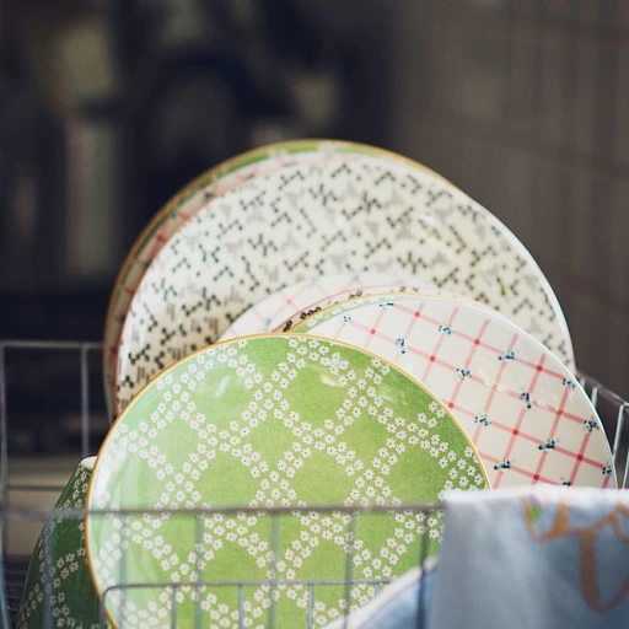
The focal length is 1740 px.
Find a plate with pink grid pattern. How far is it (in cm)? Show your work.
Location: (484, 385)
Opposite edges: (351, 301), (614, 473)
Span in the image = sqrt((614 - 351)**2 + (473 - 301)**2) = 314 px
Real span ~ 15.9 cm
Distance from the camera = focal length * real span / span in the image = 1740 * 15.9 / 314 = 88.1 cm
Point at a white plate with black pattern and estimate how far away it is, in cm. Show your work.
Location: (326, 245)
Opposite edges: (141, 281), (510, 234)
Span in the image = sqrt((510 - 141)**2 + (281 - 234)**2) = 372 px
Real span ~ 20.9 cm
Distance from the camera = focal length * real span / span in the image = 1740 * 20.9 / 372 = 97.8 cm
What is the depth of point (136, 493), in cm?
79.0
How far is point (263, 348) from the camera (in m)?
0.817
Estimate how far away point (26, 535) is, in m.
1.182
